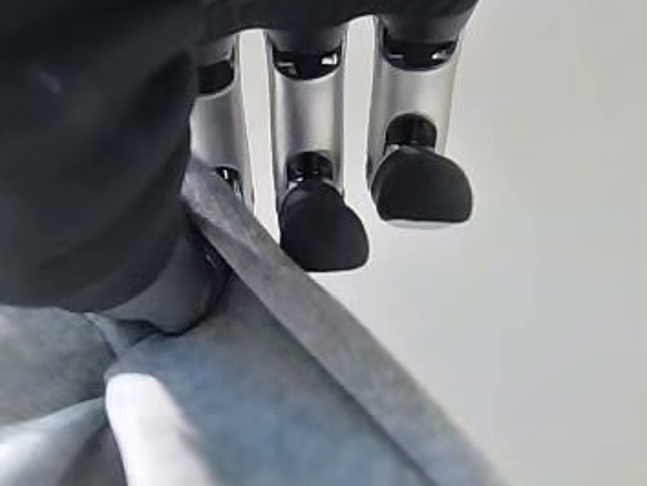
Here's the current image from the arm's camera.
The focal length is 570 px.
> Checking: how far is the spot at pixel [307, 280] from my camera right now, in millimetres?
103 mm
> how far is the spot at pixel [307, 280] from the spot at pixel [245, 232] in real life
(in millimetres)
15 mm
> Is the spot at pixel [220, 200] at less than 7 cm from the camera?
No
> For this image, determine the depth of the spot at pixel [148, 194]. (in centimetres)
7.5 cm
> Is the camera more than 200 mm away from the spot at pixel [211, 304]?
No
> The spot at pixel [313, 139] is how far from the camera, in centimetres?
15.1 cm
